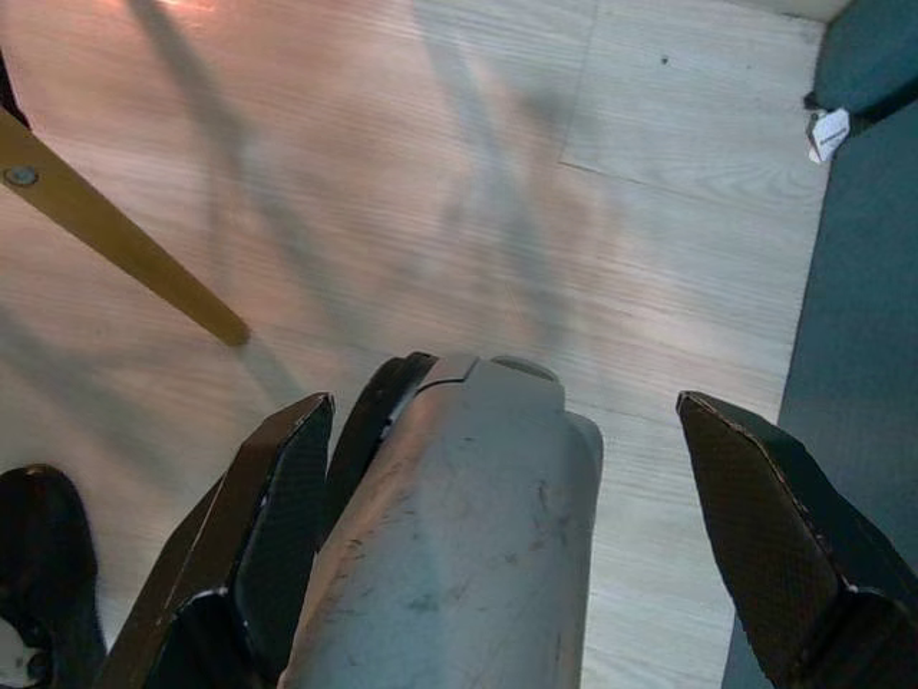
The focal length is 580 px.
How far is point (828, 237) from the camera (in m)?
0.54
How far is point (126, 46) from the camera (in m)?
0.55
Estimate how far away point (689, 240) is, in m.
0.56
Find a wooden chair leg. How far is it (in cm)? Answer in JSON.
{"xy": [39, 178], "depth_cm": 29.1}
